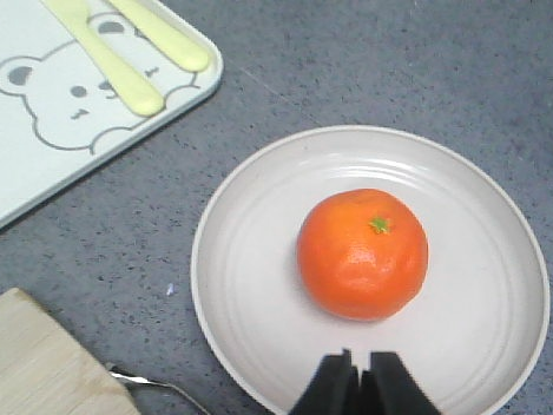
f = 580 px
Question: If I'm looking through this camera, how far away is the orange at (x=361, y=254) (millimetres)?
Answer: about 290 mm

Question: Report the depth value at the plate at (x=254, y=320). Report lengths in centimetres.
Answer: about 32 cm

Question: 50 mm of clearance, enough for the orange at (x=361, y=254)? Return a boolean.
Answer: false

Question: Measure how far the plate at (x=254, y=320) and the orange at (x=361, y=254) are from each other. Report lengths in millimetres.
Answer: about 76 mm

